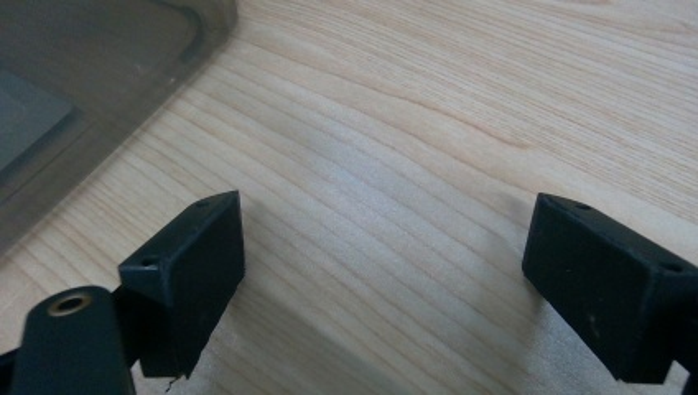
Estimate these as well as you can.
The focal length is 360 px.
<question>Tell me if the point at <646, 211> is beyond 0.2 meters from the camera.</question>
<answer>no</answer>
